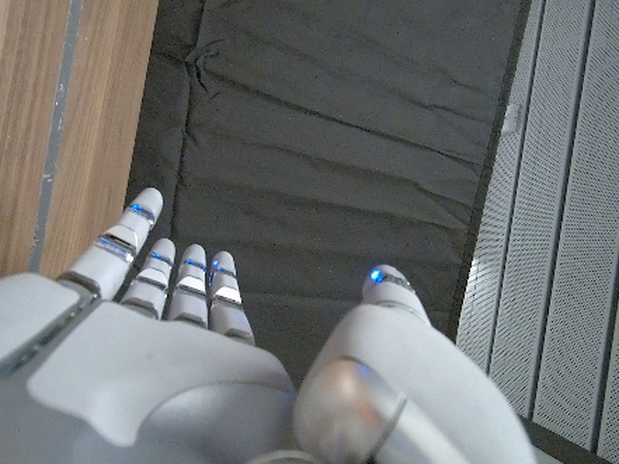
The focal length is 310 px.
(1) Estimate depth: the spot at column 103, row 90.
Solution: The z-distance from the camera to the spot at column 103, row 90 is 0.288m.
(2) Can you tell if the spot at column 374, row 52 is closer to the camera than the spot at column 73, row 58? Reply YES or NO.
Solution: NO
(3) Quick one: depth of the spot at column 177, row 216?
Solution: The range from the camera to the spot at column 177, row 216 is 0.566m.
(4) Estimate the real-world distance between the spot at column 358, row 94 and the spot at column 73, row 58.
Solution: Going straight from the spot at column 358, row 94 to the spot at column 73, row 58 covers 0.631m.
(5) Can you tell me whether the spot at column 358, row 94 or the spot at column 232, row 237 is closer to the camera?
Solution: Of the spot at column 358, row 94 and the spot at column 232, row 237, the shallower in depth is the spot at column 232, row 237.
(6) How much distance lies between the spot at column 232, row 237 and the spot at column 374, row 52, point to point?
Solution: From the spot at column 232, row 237 to the spot at column 374, row 52 it is 0.513m.
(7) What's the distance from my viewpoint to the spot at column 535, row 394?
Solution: In camera coordinates, the spot at column 535, row 394 has a depth of 1.419m.
